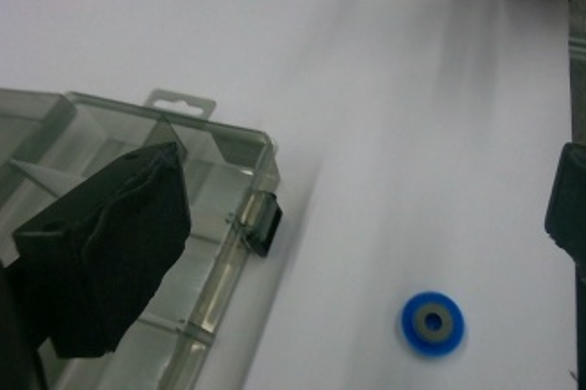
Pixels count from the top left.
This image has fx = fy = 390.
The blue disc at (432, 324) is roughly 3 centimeters across.
